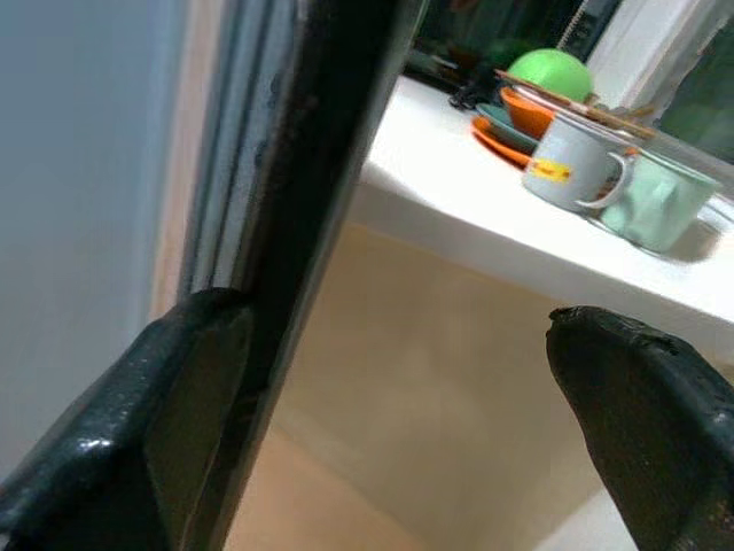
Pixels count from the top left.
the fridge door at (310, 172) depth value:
9.2 cm.
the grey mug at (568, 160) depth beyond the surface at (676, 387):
33.7 cm.
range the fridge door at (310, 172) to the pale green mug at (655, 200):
37.3 cm.
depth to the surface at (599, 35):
77.6 cm.
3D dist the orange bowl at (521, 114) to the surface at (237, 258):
47.9 cm.
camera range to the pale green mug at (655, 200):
37.4 cm.
